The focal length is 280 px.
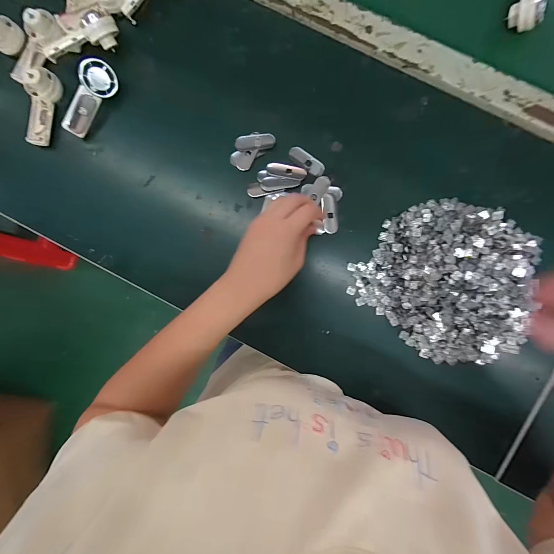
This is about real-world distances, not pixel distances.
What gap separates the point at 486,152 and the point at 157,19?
45.0 centimetres

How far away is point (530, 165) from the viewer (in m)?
0.341

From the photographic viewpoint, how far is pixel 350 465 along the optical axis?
20.9 centimetres

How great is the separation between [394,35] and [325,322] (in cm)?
36.9

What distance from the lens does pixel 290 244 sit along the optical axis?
27.3cm

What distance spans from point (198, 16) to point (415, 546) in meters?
0.577

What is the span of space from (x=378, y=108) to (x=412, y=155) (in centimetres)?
7.2

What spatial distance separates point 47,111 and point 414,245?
502mm

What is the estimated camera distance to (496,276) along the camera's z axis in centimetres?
33.9

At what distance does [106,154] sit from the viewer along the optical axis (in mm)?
378

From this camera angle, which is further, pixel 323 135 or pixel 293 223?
pixel 323 135

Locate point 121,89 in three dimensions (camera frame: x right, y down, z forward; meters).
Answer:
(-0.202, -0.243, 0.366)

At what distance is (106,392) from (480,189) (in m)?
0.507

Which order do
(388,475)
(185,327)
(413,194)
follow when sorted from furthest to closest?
(413,194), (185,327), (388,475)

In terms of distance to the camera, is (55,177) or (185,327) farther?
(55,177)

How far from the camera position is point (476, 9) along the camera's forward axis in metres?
0.373

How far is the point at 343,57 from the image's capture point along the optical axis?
358 millimetres

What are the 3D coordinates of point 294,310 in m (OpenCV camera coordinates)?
(0.023, 0.043, 0.359)

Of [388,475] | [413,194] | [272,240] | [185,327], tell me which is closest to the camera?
[388,475]

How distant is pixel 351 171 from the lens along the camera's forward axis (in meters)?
0.356

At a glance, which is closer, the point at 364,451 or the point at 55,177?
the point at 364,451

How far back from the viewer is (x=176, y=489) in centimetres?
17.6

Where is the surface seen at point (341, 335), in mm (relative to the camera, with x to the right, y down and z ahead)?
(81, 74, 356)
